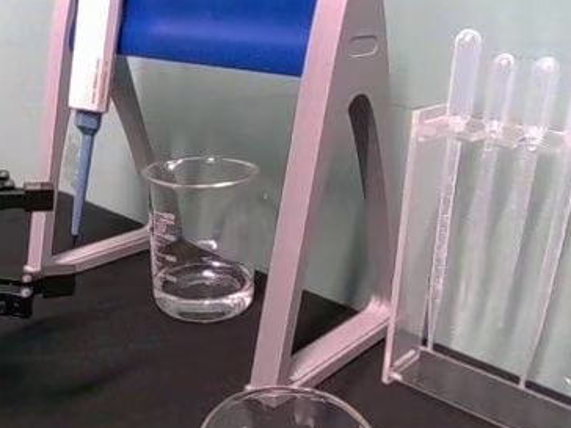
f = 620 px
How far does the surface at x=493, y=417 sit from the surface at x=461, y=63? A rough figure will do.
22 cm.
Give an estimate of the distance between the surface at x=372, y=36 and the surface at x=460, y=87. A rough figure will do.
6 cm.
How much deeper does the surface at x=76, y=88 sit in the image than the surface at x=493, y=417? A rough figure will do.
9 cm.
What's the length of the vector from the surface at x=314, y=46 to the surface at x=178, y=309? A rough figure will do.
24 cm.
Quick one: depth of the surface at x=314, y=46? A rough figure will do.
36 cm.
Quick one: the surface at x=372, y=36 or the surface at x=178, y=309, which is farther out from the camera?
The surface at x=178, y=309.
